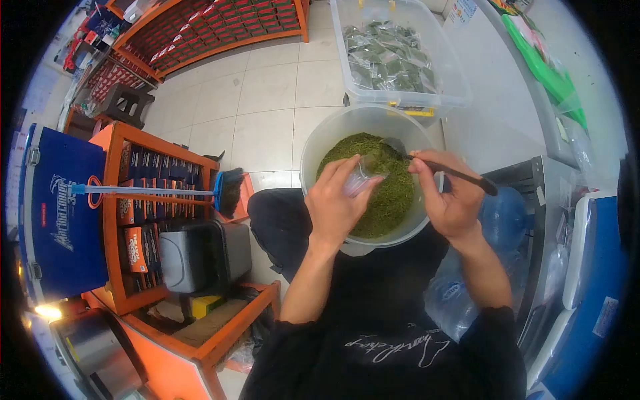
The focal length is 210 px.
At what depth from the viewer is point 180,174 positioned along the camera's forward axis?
847 mm

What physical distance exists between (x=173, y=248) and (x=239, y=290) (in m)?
0.439

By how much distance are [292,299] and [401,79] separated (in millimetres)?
650

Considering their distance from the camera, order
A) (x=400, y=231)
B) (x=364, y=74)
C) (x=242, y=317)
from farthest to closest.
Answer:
(x=242, y=317) → (x=364, y=74) → (x=400, y=231)

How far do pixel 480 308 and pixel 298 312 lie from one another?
1.114 feet

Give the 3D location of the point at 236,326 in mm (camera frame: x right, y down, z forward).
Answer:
(-270, 393, 541)

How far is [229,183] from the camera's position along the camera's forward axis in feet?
3.626

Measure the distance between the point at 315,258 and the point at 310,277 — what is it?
33 millimetres

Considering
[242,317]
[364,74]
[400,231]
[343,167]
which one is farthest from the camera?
[242,317]

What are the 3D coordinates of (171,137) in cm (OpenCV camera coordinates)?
(-118.6, -54.4, 124.2)

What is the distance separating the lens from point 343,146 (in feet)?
1.736

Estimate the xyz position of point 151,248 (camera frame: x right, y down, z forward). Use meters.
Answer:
(-0.649, 0.165, 0.574)

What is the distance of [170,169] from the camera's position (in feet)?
2.580

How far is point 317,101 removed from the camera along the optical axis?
1134 millimetres

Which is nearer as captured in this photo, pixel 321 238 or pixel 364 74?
pixel 321 238

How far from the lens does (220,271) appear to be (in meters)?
0.853

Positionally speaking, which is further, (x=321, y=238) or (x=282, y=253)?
(x=282, y=253)

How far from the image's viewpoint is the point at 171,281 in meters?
0.634

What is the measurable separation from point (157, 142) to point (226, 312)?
85.1 cm

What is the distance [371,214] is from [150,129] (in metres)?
2.013

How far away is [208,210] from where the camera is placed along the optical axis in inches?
40.52

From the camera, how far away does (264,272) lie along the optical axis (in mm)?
1046
